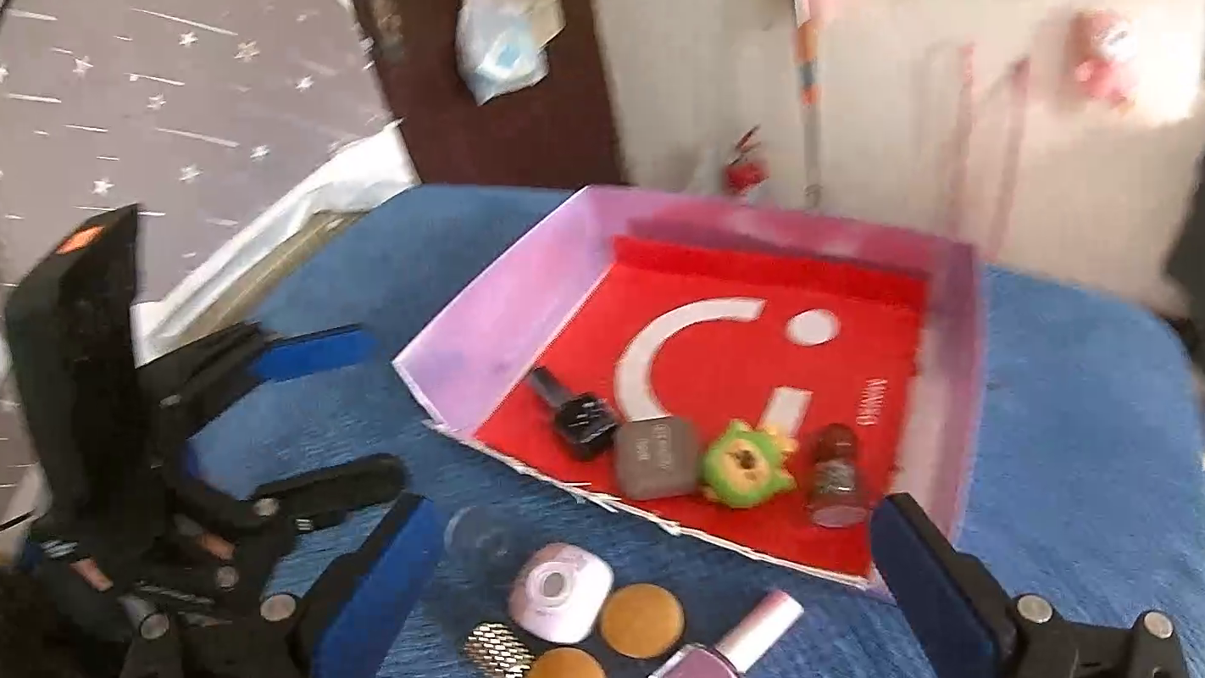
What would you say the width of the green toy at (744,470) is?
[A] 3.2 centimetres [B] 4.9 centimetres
[B] 4.9 centimetres

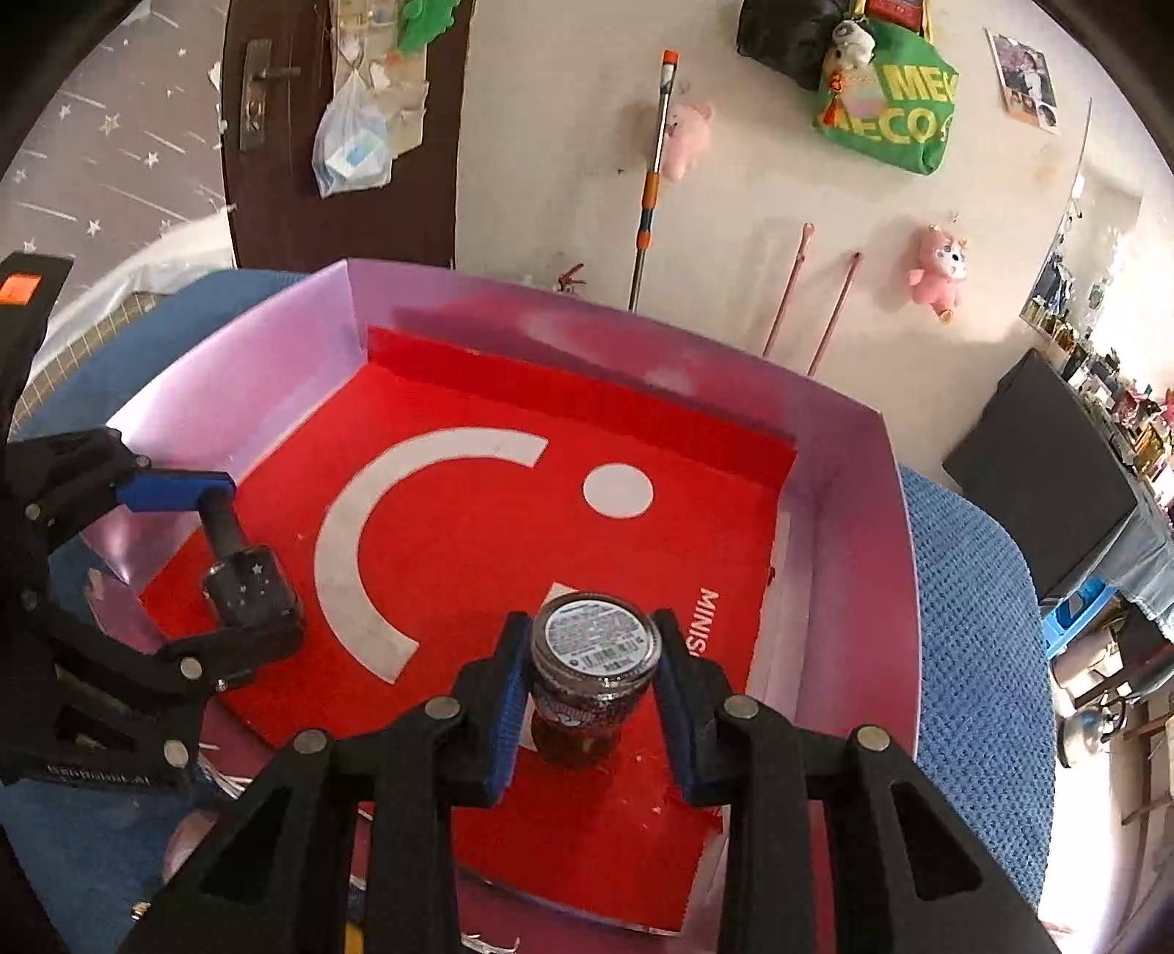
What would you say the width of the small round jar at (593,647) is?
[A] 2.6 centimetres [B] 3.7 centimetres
[A] 2.6 centimetres

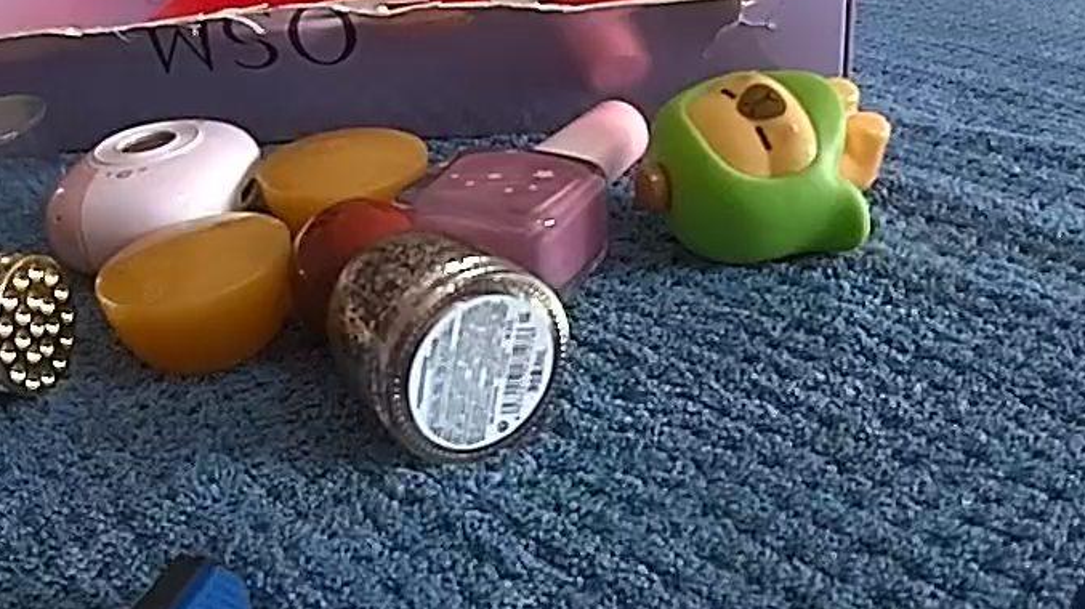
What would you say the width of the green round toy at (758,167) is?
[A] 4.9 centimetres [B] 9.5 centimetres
[A] 4.9 centimetres

